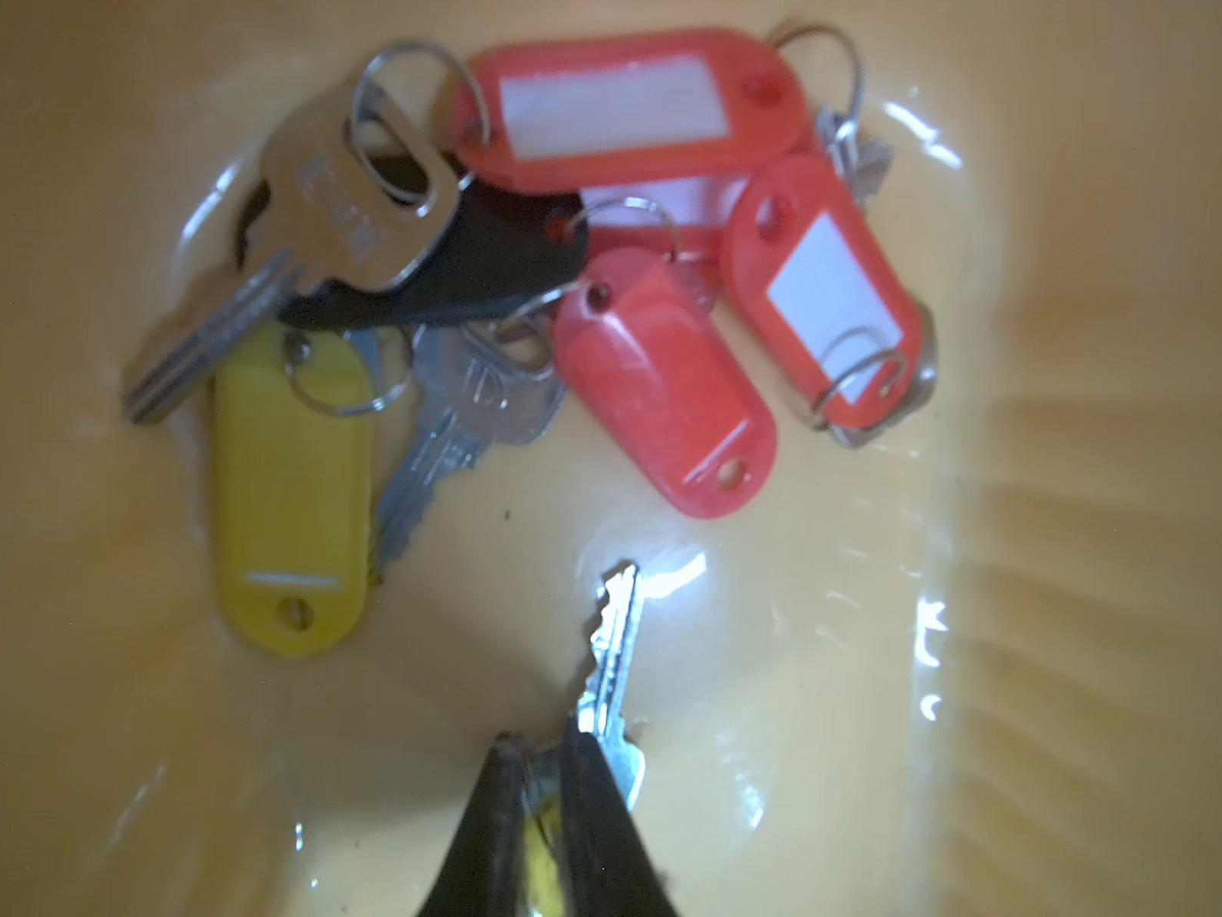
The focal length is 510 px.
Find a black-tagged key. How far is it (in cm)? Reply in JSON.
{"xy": [502, 256], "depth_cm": 7.4}
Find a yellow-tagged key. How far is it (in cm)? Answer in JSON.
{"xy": [294, 479], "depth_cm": 7.8}
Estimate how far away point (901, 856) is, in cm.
12.3
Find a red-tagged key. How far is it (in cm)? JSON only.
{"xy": [645, 361], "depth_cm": 7.7}
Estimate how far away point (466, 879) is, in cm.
6.2
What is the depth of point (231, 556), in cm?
7.8
